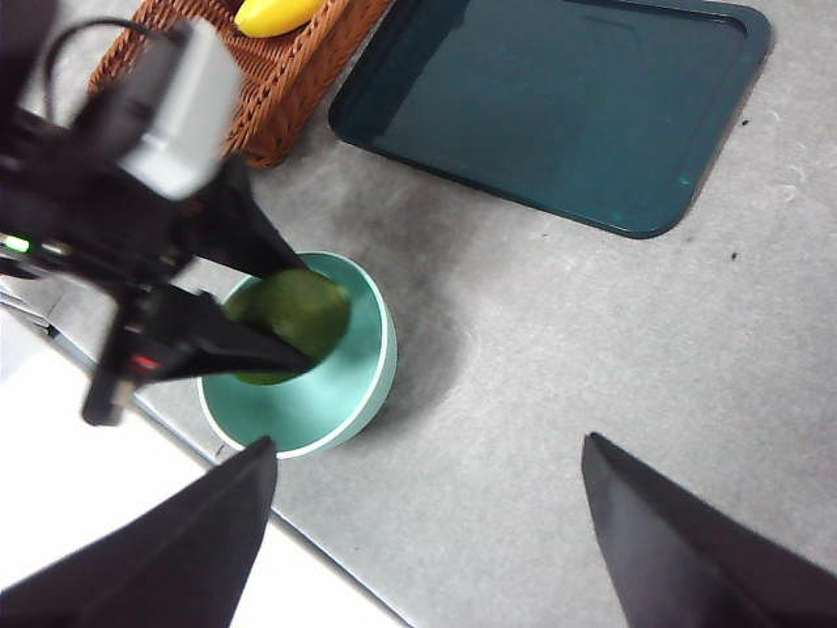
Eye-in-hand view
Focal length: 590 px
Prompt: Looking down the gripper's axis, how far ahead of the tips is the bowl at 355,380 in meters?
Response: 0.215 metres

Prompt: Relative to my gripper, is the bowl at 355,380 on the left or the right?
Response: left

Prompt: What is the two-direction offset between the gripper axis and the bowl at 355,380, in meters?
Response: 0.045 metres to the left, then 0.096 metres down

